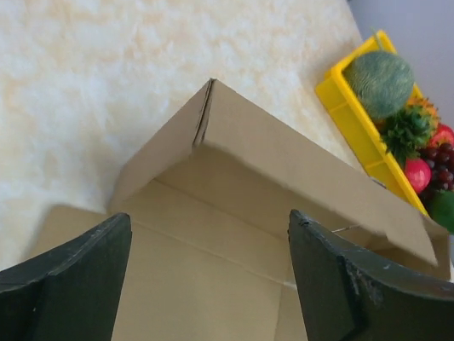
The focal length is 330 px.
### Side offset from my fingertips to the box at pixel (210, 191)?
Right: 3mm

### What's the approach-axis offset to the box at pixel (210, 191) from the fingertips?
About 151mm

